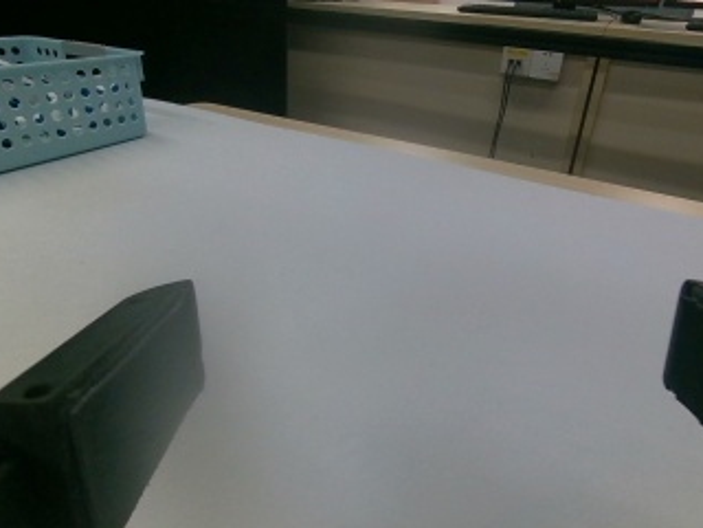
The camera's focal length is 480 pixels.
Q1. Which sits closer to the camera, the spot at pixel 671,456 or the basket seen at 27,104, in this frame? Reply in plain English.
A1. The spot at pixel 671,456, I think.

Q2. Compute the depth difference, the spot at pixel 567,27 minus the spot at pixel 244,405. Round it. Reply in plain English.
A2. Around 39 in deeper.

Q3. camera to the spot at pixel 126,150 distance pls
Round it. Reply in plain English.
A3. I'd say 19 in.

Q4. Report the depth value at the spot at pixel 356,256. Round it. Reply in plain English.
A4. 12 in or so.

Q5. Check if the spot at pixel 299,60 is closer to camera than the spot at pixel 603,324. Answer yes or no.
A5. No

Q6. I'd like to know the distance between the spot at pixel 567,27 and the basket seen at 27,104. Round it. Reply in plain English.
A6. I'd say 49 in.

